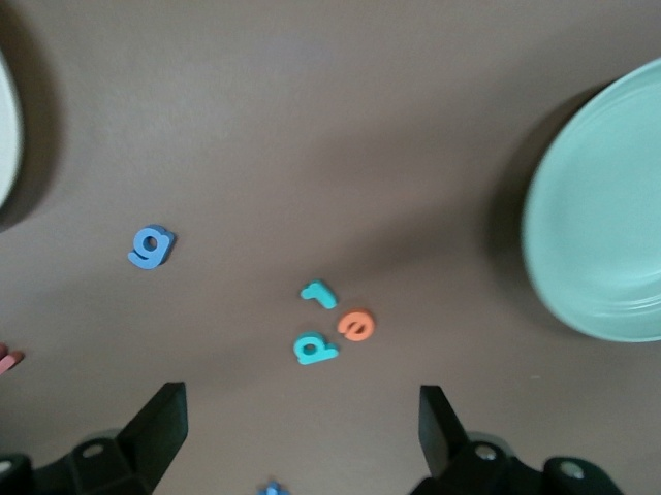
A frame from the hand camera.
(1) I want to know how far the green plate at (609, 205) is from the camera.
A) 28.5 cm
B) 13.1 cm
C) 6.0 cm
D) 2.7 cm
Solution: A)
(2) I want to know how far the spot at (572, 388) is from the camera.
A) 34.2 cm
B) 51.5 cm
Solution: A)
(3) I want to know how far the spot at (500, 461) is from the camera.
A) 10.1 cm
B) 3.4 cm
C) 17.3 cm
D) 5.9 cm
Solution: A)
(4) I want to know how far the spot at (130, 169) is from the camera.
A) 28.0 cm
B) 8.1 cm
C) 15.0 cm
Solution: A)
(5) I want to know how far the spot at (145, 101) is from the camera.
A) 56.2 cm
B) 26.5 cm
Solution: B)
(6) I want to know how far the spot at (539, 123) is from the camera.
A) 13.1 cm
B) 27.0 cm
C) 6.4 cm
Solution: B)
